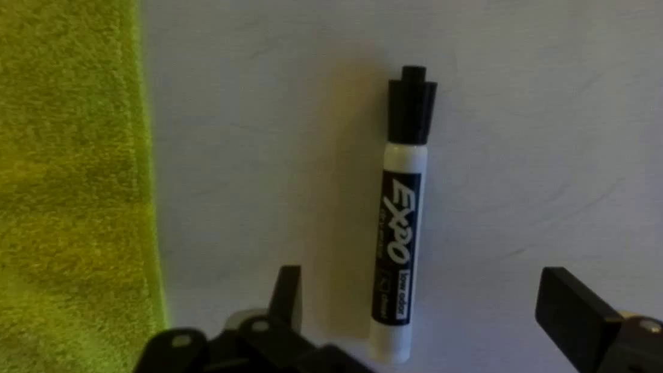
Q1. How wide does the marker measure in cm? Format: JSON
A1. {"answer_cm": 1.7}

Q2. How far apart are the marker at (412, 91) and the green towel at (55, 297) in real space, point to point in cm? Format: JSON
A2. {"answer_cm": 16.8}

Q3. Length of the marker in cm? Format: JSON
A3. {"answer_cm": 12.8}

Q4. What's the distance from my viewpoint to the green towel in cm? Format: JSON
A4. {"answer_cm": 18.5}

